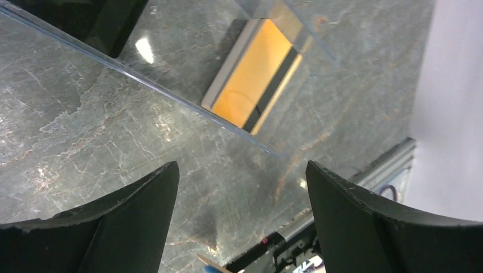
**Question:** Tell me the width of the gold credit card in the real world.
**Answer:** 5.8 cm.

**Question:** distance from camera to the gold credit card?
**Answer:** 20.4 cm.

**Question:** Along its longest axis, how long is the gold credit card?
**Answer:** 8.5 cm.

